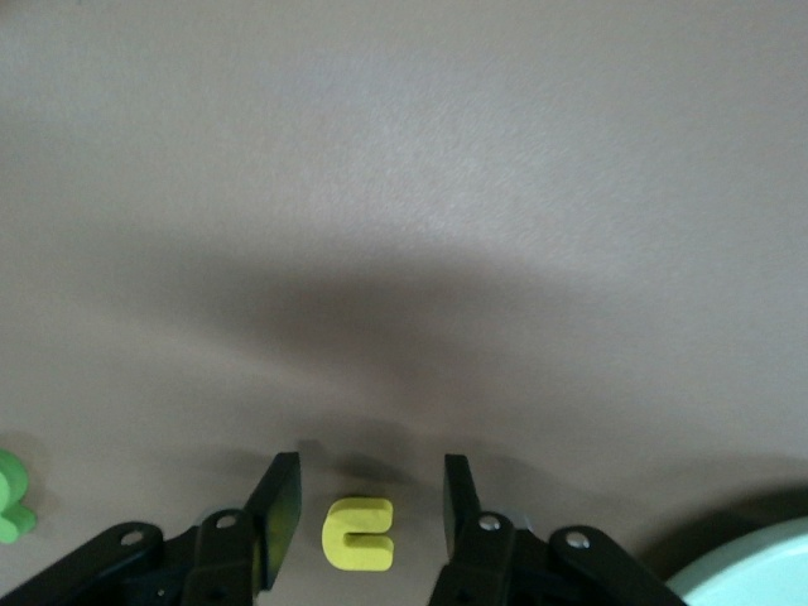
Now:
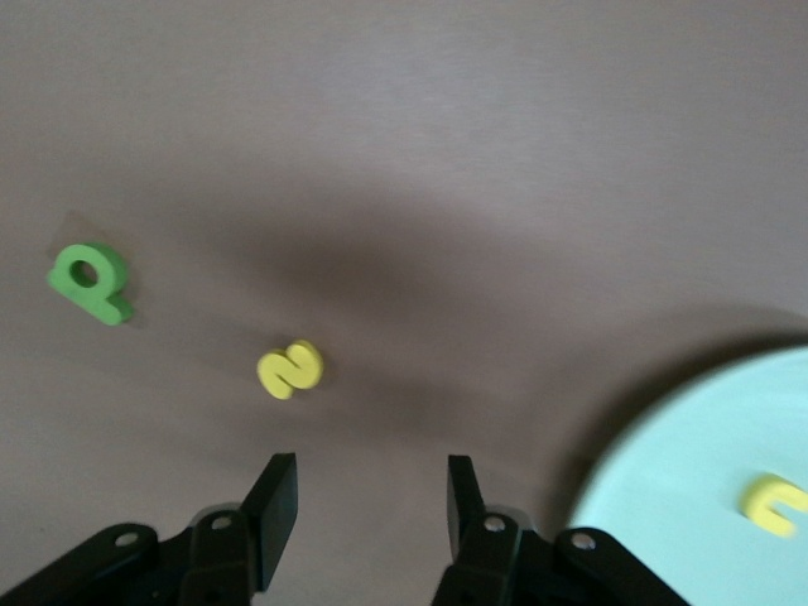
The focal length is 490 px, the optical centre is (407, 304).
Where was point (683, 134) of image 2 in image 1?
[631, 271]
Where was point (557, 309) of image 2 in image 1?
[515, 479]
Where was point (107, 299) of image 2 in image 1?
[3, 515]
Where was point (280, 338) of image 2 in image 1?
hidden
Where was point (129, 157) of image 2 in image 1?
[22, 354]
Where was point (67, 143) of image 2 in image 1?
out of view
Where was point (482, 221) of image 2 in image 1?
[414, 388]
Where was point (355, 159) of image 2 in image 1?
[263, 335]
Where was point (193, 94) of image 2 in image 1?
[84, 283]
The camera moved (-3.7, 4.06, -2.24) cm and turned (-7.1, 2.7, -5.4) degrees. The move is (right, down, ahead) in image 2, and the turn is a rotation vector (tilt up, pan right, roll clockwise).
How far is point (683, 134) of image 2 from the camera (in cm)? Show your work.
In image 1: (631, 271)
Lens distortion: small
Without the rotation = (631, 271) rotated by (7.1, -2.7, 5.4) degrees = (611, 231)
Disparity in y = 231 − 134 = 97 px
Pixels from centre = 231 − 304 = -73 px
Depth = (focal length × move down − pixels from centre × move ahead) ÷ disparity = (490 × 4.06 − (-73) × (-2.24)) ÷ 97 = (1989.4 − 163.52) ÷ 97 = 1825.88 ÷ 97 = 18.8 cm
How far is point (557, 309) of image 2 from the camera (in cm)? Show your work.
In image 1: (515, 479)
Lens distortion: small
Without the rotation = (515, 479) rotated by (7.1, -2.7, 5.4) degrees = (474, 420)
Disparity in y = 420 − 309 = 111 px
Pixels from centre = 420 − 304 = 116 px
Depth = (focal length × move down − pixels from centre × move ahead) ÷ disparity = (490 × 4.06 − 116 × (-2.24)) ÷ 111 = (1989.4 − (-259.84)) ÷ 111 = 2249.24 ÷ 111 = 20.3 cm
